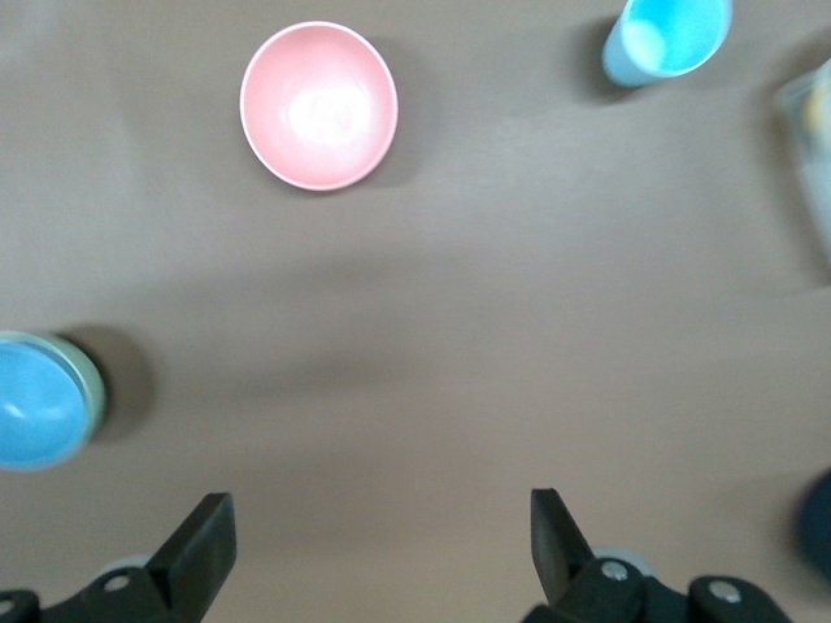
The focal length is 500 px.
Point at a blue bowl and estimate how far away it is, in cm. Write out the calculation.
Pixel: (30, 409)
Edges: (53, 335), (53, 465)
Apparent size = 465 - 335 = 130 px
Actual size ≈ 13.0 cm
Depth = focal length * actual size / apparent size = 500 * 13.0 / 130 = 50.0 cm
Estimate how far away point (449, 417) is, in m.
0.536
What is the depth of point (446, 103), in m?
0.472
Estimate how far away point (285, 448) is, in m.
0.554
